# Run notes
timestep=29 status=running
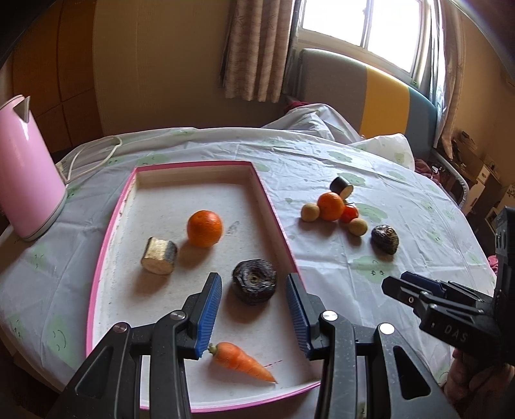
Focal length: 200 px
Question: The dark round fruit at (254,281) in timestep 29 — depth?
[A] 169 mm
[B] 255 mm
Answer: A

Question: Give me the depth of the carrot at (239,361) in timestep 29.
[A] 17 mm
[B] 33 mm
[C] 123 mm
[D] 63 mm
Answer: C

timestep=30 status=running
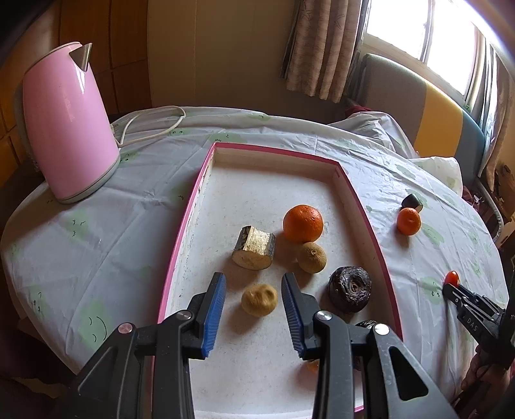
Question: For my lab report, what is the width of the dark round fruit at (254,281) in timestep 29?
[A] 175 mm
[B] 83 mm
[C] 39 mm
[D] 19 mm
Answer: C

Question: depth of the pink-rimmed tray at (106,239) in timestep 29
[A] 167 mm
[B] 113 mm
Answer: A

